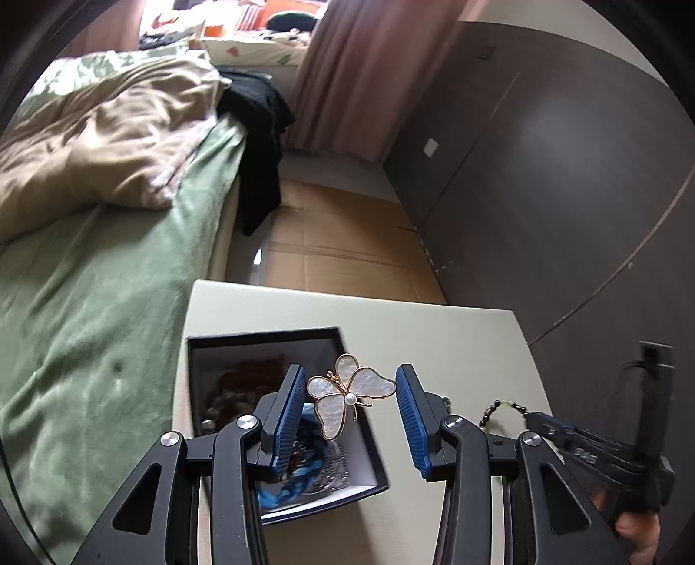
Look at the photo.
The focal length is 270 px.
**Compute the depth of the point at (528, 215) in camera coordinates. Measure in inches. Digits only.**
26.0

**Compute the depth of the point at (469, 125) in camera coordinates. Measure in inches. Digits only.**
34.1

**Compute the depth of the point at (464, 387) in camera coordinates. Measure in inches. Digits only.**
10.4

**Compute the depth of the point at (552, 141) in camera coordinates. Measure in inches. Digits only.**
20.8

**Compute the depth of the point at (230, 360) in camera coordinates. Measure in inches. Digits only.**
6.8

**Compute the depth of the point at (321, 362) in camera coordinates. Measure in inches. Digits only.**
7.9

